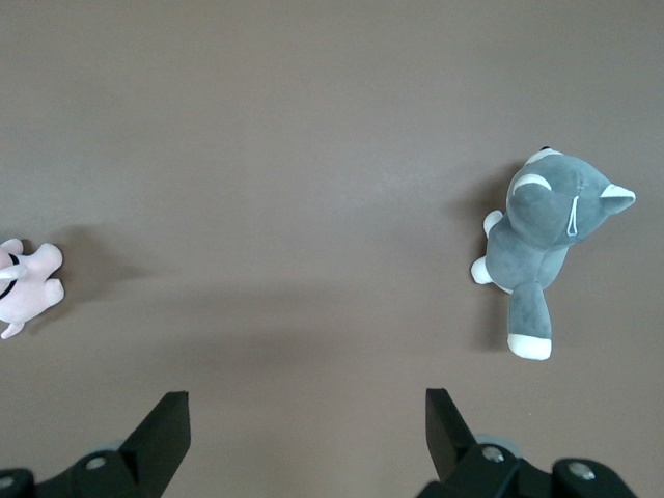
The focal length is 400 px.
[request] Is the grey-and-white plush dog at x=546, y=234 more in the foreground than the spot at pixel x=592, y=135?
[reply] Yes.
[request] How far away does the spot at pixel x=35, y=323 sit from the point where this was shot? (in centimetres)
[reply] Depth: 61.9cm.
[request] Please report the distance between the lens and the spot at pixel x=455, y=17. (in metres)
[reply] 0.589m.
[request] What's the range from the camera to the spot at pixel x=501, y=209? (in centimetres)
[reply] Close to 60.6cm.
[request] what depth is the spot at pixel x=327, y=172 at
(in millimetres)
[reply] It's roughly 604mm from the lens.
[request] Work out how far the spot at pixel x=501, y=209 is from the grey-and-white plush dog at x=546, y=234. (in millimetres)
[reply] About 132mm, straight-line.
